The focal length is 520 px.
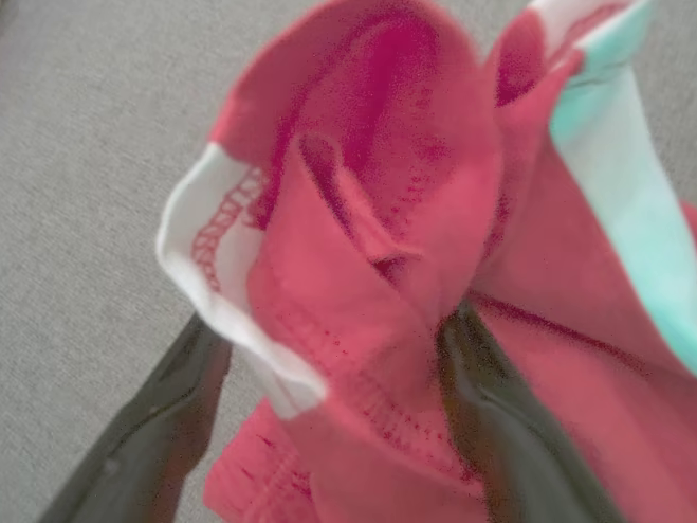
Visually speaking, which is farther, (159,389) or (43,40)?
(43,40)

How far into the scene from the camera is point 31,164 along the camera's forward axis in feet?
0.857

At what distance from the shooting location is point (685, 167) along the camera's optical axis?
179 millimetres

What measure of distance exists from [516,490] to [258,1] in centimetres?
25.9

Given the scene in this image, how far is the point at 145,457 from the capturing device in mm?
71

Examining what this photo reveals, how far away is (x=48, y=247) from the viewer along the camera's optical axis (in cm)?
24.0

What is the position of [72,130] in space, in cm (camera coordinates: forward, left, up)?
(26.1, 14.2, 6.7)

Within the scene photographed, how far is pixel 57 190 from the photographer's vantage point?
250 millimetres

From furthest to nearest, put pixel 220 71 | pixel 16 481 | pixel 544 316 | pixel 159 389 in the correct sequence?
1. pixel 220 71
2. pixel 16 481
3. pixel 544 316
4. pixel 159 389

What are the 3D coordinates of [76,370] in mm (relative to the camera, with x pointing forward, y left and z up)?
(215, 116, -46)

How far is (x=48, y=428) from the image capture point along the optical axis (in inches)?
8.32

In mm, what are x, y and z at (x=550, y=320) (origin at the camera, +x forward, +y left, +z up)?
(109, -42, -12)

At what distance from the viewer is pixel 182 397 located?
0.082 meters

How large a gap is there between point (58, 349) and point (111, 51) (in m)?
0.161

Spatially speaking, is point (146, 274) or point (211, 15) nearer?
point (146, 274)

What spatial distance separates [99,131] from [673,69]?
251 mm

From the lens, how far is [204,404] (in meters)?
0.085

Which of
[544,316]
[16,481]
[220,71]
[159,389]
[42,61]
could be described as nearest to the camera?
[159,389]

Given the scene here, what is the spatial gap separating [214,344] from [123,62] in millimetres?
233

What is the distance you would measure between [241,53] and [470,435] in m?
0.220

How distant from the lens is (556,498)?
67 millimetres

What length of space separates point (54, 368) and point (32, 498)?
0.053m
